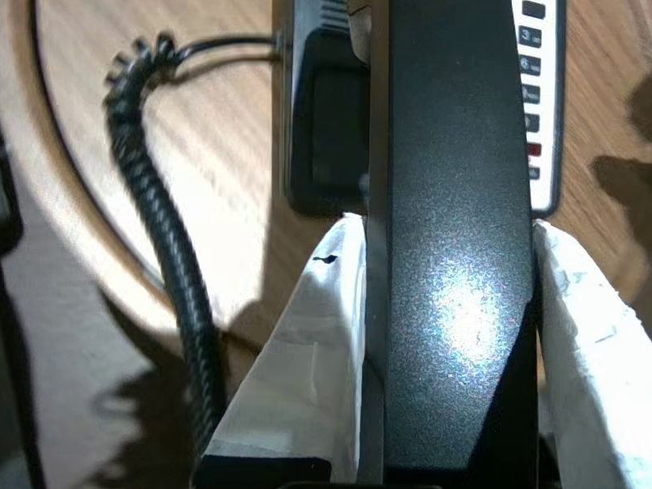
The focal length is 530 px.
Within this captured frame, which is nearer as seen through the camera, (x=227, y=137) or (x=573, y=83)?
(x=227, y=137)

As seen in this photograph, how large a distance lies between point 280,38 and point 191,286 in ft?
0.395

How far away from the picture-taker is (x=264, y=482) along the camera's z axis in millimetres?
73

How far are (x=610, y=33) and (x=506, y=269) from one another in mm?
328

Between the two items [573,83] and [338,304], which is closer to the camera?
[338,304]

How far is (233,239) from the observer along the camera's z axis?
25.8cm

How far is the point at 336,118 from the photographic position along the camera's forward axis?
23.7 cm

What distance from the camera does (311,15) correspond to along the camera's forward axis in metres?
0.236

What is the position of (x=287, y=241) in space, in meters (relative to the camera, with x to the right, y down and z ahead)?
(-0.018, -0.002, 0.265)

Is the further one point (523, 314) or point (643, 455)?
point (523, 314)

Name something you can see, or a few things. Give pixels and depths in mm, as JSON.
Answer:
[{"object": "handset", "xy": [450, 166], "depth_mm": 117}]

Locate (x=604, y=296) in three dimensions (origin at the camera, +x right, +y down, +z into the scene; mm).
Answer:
(53, 10, 95)

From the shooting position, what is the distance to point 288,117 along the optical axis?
0.238 metres

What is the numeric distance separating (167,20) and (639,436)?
0.265 metres

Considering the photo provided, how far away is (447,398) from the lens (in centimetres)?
10.4

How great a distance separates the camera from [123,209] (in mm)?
245

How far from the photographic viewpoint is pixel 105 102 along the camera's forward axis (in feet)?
0.803

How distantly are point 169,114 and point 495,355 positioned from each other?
0.668 feet
